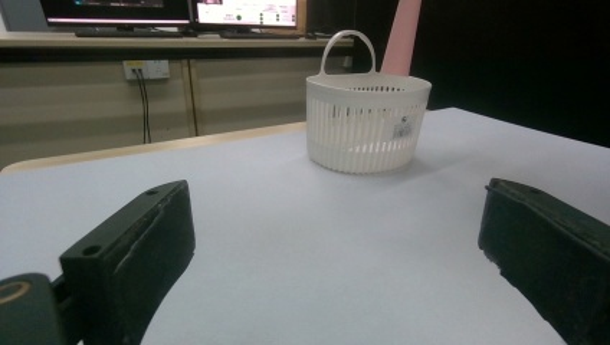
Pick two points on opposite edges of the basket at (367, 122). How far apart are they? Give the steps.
Real span ~ 14.1 cm
Edges: (306, 90), (422, 120)
Apparent span = sqrt((422 - 306)**2 + (120 - 90)**2) = 120 px
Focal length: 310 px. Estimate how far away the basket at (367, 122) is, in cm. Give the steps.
Distance = focal length * real span / apparent span = 310 * 14.1 / 120 = 36.4 cm
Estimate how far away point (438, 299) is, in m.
0.21
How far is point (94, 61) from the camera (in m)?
1.17
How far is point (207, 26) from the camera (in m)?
1.65
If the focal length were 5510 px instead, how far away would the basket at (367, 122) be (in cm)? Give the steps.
Distance = focal length * real span / apparent span = 5510 * 14.1 / 120 = 647.4 cm
